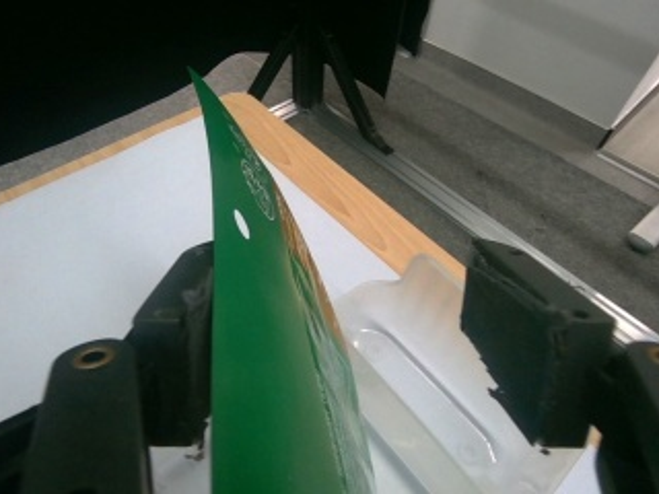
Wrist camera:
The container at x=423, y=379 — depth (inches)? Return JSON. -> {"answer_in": 12.4}
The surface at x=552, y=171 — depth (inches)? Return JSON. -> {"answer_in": 56.3}
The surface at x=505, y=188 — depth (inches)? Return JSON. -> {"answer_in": 54.4}
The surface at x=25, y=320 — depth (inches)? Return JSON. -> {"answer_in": 12.8}
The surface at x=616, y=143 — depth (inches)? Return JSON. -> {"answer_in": 60.4}
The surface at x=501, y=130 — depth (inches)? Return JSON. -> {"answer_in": 60.8}
